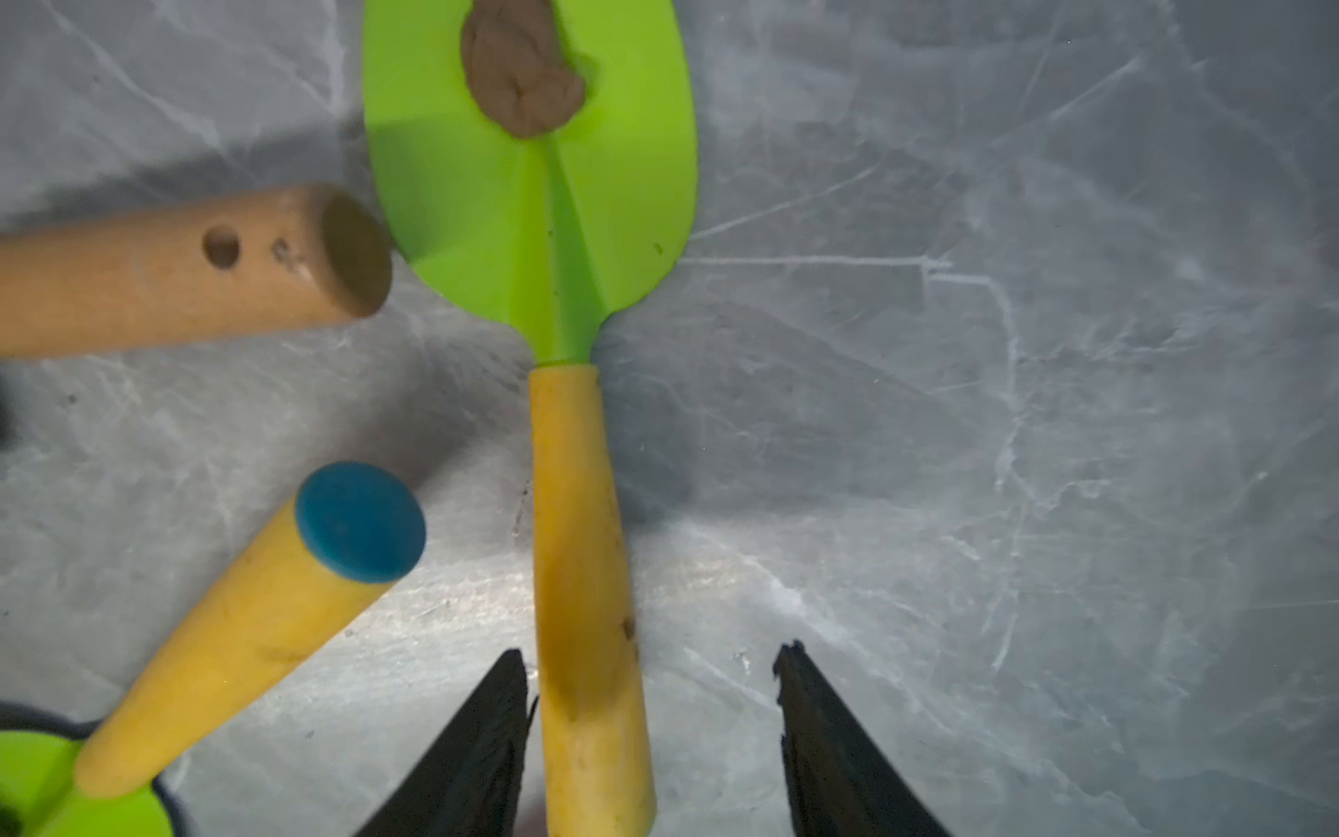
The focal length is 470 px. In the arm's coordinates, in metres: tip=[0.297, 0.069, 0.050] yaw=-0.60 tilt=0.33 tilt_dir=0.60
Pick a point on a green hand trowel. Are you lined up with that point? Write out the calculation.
Green hand trowel: at (528, 217)
Where the gripper would land: (640, 574)
Gap right in the image ≈ -0.028 m
Gap up in the image ≈ 0.089 m
Image right, in the arm's axes = (cos(yaw), sin(yaw)) = (cos(-0.60), sin(-0.60)) = (0.825, -0.565)
Image up, in the arm's axes = (-sin(yaw), cos(yaw)) = (0.565, 0.825)
Move = gap right × image right + gap up × image up = -0.028 × (0.825, -0.565) + 0.089 × (0.565, 0.825) = (0.027, 0.089) m
Target = tip + move = (0.297, 0.069) + (0.027, 0.089) = (0.324, 0.158) m
Length of the move = √(0.027² + 0.089²) = 0.093 m
Lined up (within 0.02 m)? 0.093 ≥ 0.02, so no
